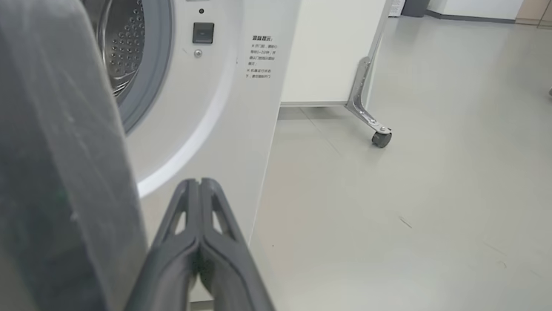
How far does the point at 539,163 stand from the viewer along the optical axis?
1319 mm

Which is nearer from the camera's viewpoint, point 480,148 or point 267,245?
point 267,245

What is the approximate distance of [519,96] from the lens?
72.64 inches

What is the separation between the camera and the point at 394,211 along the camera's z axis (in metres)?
0.979

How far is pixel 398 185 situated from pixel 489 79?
125.4 cm

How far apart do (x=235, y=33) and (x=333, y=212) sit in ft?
2.114

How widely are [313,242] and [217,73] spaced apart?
537 mm

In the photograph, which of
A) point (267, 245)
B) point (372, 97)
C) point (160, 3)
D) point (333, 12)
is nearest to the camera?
point (160, 3)

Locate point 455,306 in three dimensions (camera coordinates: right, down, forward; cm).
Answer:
(32.5, 27.9, 76.6)

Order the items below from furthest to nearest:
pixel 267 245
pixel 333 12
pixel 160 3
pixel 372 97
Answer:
1. pixel 372 97
2. pixel 333 12
3. pixel 267 245
4. pixel 160 3

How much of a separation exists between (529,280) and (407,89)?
1032mm

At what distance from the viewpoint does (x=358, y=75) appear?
1300 mm

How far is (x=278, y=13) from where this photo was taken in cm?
36.5

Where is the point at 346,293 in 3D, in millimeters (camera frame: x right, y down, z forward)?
(126, 257, 736)

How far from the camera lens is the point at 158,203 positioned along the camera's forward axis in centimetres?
44.6

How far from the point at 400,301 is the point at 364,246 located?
0.437ft

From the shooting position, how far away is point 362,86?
4.377 feet

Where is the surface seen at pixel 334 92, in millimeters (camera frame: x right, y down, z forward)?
(192, -216, 1303)

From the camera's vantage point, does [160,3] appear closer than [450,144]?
Yes

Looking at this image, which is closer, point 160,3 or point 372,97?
point 160,3

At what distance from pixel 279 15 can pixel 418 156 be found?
0.978m

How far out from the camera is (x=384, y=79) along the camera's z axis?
1822 mm

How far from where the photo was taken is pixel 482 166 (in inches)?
48.93
